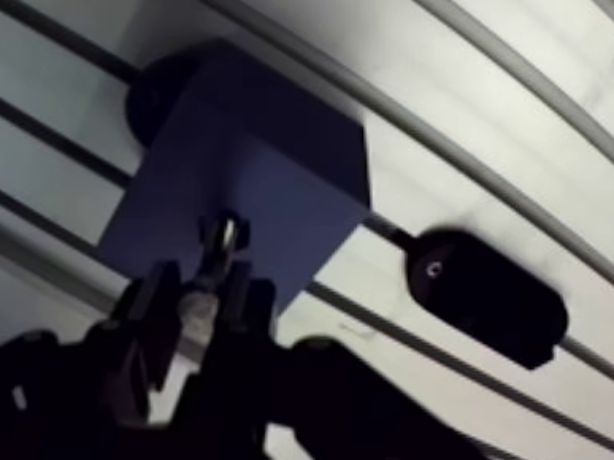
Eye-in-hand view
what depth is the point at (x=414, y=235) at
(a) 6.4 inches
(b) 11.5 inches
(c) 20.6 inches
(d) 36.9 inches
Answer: (b) 11.5 inches
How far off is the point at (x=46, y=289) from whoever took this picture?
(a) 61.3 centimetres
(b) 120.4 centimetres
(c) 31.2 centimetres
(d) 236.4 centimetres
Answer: (c) 31.2 centimetres
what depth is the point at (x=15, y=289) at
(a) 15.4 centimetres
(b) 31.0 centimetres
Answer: (b) 31.0 centimetres
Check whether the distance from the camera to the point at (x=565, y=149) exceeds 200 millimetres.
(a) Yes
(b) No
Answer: (a) Yes
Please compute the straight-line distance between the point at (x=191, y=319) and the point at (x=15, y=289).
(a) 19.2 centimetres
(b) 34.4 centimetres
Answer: (a) 19.2 centimetres
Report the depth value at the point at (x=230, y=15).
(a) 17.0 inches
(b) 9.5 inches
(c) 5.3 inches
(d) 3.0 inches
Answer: (b) 9.5 inches
